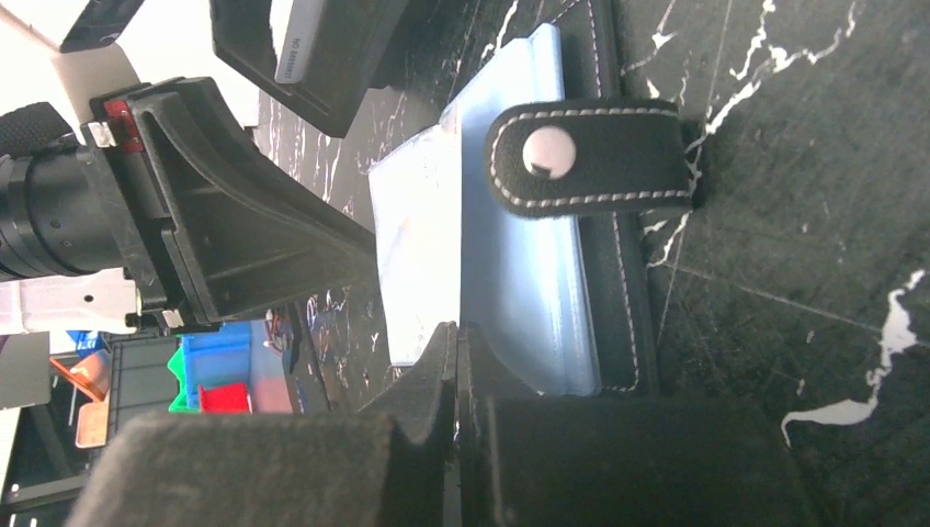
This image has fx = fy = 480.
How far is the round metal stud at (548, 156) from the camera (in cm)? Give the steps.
Actual span: about 1.0 cm
Edges: (545, 178), (553, 126)
Apparent span = sqrt((553 - 545)^2 + (178 - 126)^2) = 53 px
Distance from the camera = focal length * actual span / apparent span = 480 * 1.0 / 53 = 9.1 cm
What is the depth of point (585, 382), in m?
0.114
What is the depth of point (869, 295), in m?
0.075
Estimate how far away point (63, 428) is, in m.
2.463
